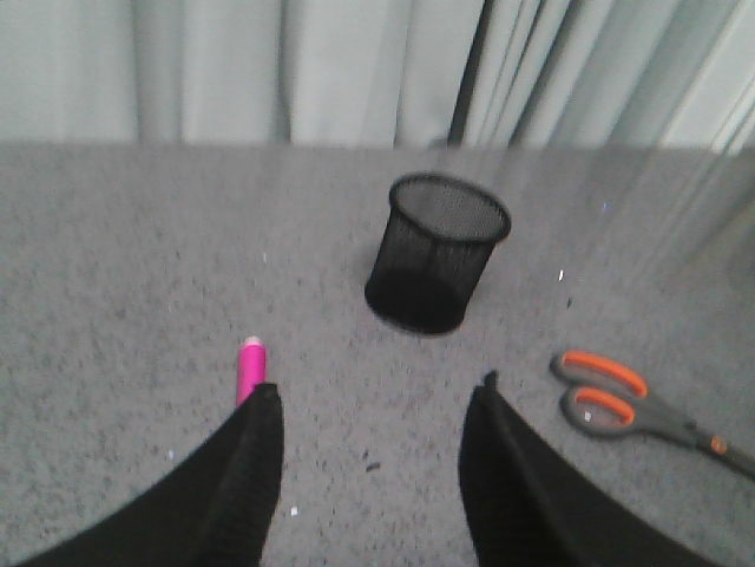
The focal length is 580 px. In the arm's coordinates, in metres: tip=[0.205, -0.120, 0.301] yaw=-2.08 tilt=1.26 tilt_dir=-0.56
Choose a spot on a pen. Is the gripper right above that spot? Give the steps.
Pen: pixel (250, 372)
Where the gripper would land: below the image
Gap right in the image ≈ -0.038 m
Gap up in the image ≈ 0.163 m
Image right, in the arm's axes = (cos(yaw), sin(yaw)) = (cos(-2.08), sin(-2.08)) = (-0.487, -0.873)
Image up, in the arm's axes = (-sin(yaw), cos(yaw)) = (0.873, -0.487)
Move = gap right · image right + gap up · image up = -0.038 · (-0.487, -0.873) + 0.163 · (0.873, -0.487) = (0.161, -0.046) m
Target = tip + move = (0.205, -0.120) + (0.161, -0.046) = (0.366, -0.166) m
Length of the move = √(0.161² + (-0.046)²) = 0.167 m
Lined up (within 0.02 m)? 0.167 ≥ 0.02, so no
